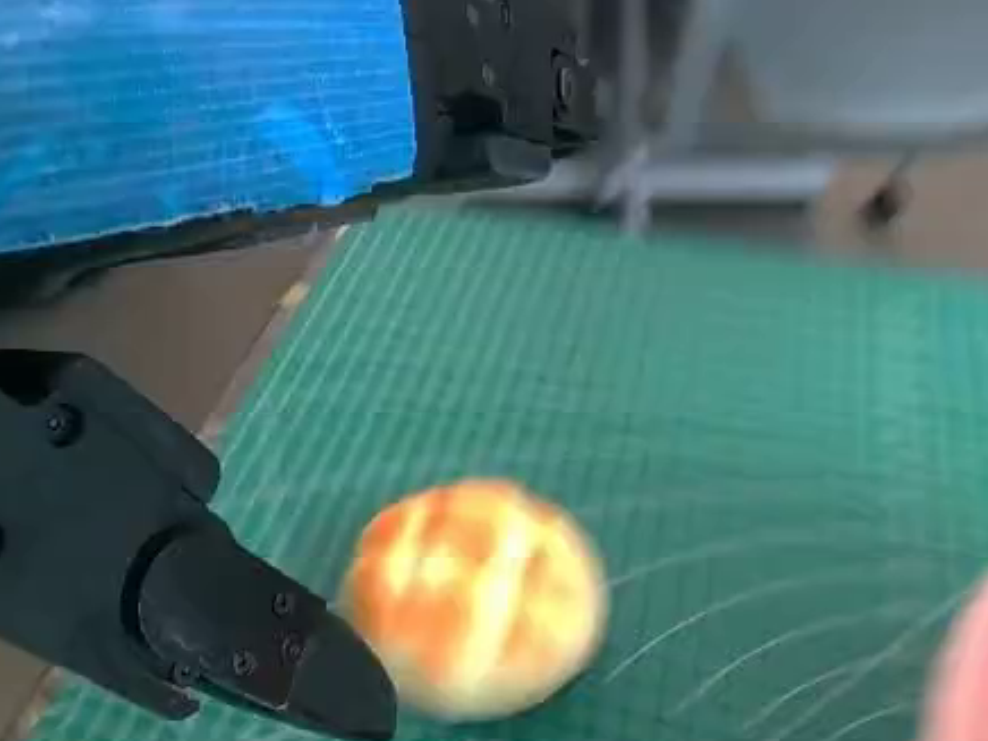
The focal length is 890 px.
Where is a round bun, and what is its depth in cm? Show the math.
Position in the image: (474, 590)
Endpoints: (413, 496), (546, 696)
Span in the image = sqrt((546 - 413)**2 + (696 - 496)**2) = 240 px
True span ~ 6.9 cm
Distance = focal length * true span / span in the image = 890 * 6.9 / 240 = 25.6 cm
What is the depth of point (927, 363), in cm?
35.2
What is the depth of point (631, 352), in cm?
37.2
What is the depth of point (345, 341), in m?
0.393
